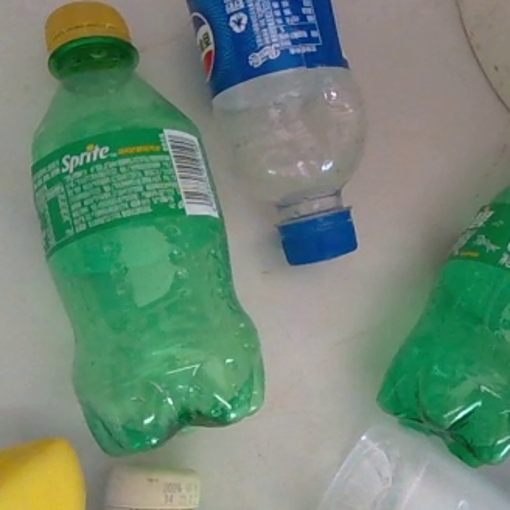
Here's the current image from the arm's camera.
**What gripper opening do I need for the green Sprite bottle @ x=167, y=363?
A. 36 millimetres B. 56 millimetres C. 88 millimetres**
B

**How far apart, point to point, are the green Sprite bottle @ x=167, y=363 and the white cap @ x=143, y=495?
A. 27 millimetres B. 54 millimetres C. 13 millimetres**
B

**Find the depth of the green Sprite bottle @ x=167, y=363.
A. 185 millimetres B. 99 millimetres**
A

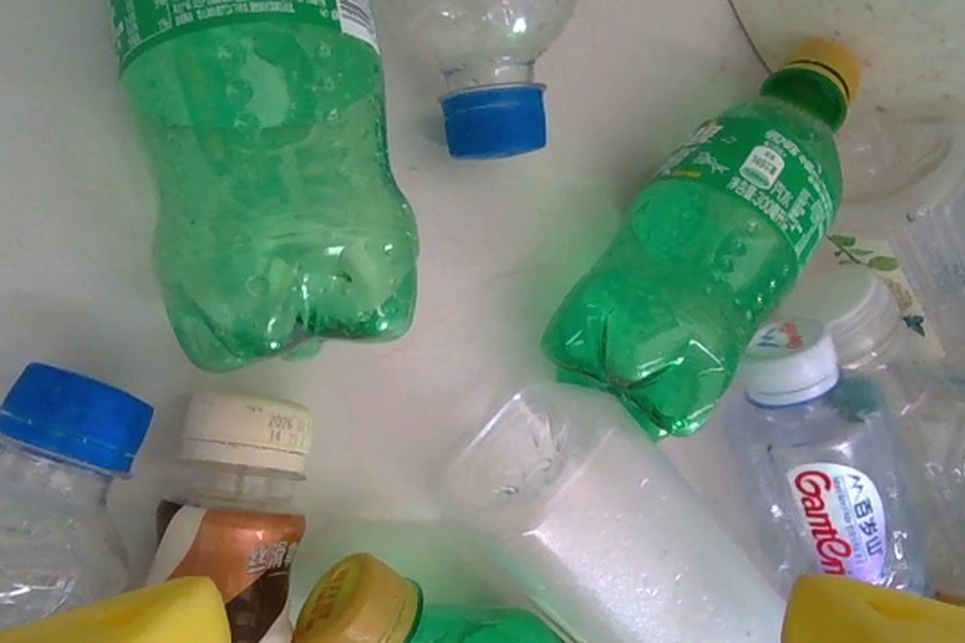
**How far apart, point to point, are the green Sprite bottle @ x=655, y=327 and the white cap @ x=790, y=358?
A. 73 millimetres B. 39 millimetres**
A

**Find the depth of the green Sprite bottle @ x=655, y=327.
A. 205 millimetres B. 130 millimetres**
A

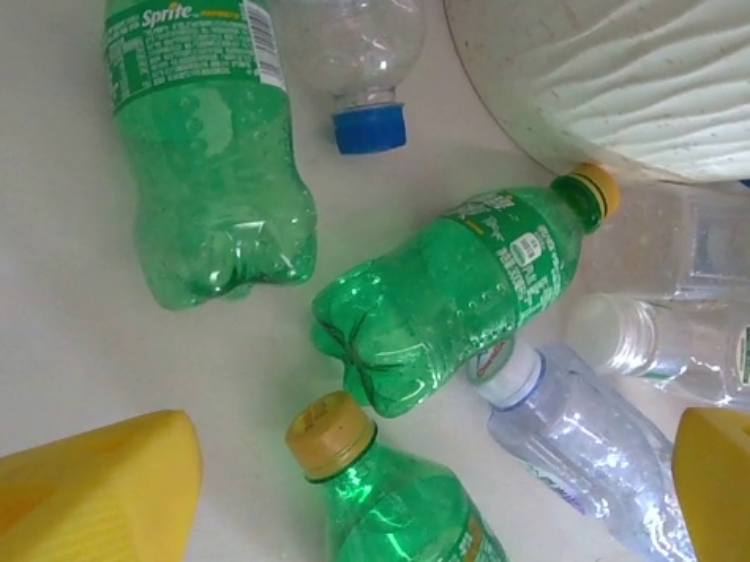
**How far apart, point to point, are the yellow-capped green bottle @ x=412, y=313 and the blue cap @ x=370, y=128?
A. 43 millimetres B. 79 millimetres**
B

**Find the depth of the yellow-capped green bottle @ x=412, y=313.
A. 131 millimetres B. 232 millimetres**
B

